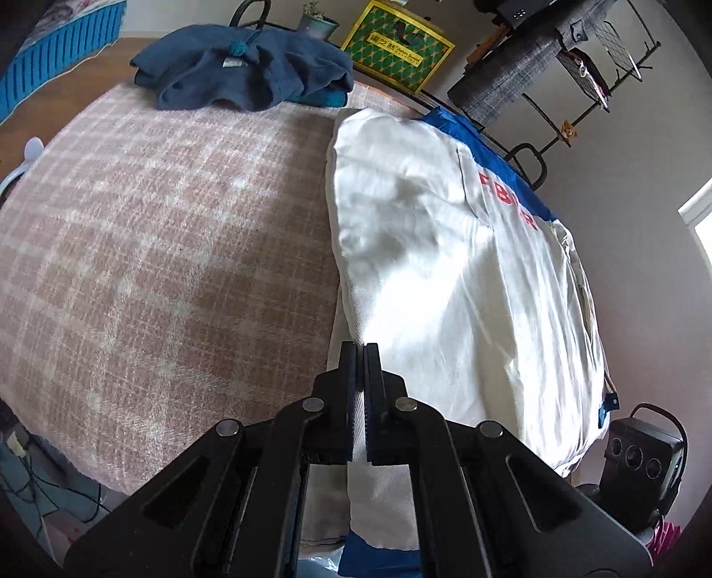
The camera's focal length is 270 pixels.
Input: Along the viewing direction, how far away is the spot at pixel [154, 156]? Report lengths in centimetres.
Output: Around 18.7 cm.
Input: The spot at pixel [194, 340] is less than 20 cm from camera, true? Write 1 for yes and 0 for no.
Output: 1
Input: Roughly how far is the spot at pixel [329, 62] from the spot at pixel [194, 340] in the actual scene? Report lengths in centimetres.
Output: About 36.7 cm.
